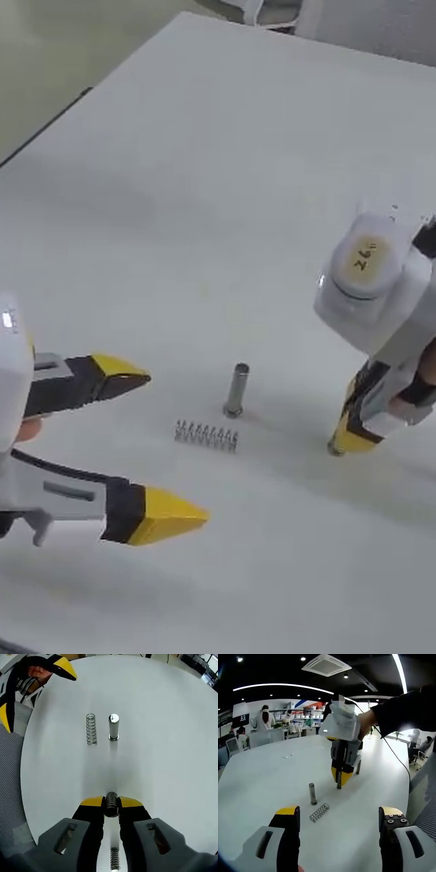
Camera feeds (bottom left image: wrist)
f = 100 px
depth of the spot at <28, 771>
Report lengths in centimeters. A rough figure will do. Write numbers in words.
Fifteen centimetres

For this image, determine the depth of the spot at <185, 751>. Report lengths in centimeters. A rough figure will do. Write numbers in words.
Fifteen centimetres

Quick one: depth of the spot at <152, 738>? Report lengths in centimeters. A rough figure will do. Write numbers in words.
Fifteen centimetres

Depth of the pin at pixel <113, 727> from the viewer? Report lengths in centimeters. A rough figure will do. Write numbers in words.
Ten centimetres

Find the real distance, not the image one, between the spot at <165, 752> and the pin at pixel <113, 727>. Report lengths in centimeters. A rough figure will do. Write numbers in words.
Ten centimetres

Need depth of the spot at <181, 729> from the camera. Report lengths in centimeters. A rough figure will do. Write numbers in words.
Fifteen centimetres

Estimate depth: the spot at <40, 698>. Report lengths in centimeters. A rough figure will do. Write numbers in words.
Eighteen centimetres

